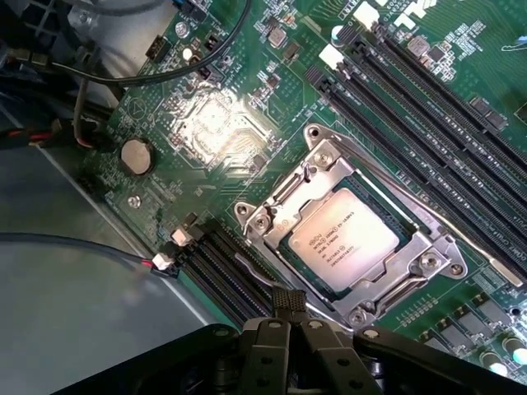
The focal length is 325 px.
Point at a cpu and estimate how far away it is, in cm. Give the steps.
Pixel: (345, 240)
Edges: (311, 270), (374, 212)
Span in the image = sqrt((374 - 311)^2 + (270 - 212)^2) = 86 px
Real span ≈ 4.2 cm
Distance = focal length * real span / span in the image = 325 * 4.2 / 86 = 15.9 cm
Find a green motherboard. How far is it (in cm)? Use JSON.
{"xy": [206, 124], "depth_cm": 17.5}
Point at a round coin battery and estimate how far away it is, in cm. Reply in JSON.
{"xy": [135, 156], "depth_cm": 18.5}
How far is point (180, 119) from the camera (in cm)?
17.9
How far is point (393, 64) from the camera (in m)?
0.14
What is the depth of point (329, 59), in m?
0.14
